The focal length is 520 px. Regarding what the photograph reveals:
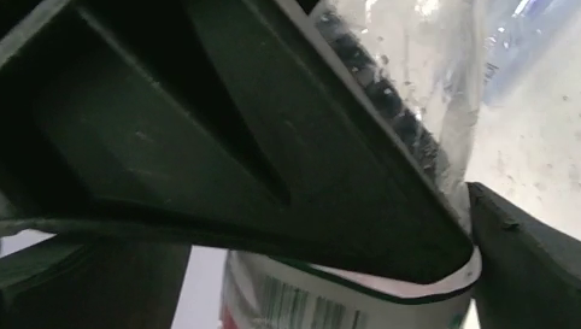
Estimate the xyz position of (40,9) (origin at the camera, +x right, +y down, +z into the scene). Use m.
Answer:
(-0.039, -0.024, 0.084)

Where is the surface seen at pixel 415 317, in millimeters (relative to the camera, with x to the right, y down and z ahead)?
(26, 32, 109)

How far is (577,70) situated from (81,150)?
39.6 cm

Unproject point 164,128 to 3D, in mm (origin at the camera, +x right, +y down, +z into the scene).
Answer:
(-23, -7, 98)

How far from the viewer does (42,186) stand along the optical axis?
0.341 feet

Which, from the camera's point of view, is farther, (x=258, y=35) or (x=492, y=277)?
(x=492, y=277)

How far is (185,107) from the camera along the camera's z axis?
93mm

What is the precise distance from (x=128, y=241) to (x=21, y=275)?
0.028m

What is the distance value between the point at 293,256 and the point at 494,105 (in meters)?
0.412

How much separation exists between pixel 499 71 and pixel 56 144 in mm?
433

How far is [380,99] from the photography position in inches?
4.07

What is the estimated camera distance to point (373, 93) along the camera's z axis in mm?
103

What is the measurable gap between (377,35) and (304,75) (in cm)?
2.5

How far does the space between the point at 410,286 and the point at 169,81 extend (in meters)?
0.061

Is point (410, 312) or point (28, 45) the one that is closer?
point (28, 45)

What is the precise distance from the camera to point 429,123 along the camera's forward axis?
4.10 inches

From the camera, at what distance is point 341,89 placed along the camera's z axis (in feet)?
0.289

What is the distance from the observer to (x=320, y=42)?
9.0 centimetres

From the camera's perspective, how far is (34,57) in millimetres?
90

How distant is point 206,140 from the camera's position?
0.314ft
